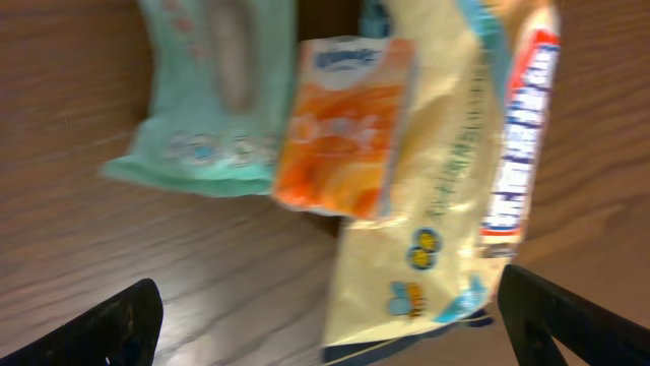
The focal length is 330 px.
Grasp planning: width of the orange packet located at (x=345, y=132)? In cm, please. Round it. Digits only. 4
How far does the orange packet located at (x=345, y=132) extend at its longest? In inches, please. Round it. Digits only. 3
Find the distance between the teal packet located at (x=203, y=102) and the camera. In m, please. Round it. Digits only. 0.13
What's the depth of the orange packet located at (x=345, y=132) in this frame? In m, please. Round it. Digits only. 0.13
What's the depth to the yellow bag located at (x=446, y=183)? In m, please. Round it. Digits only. 0.13
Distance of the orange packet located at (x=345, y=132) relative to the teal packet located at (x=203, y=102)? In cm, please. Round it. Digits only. 6
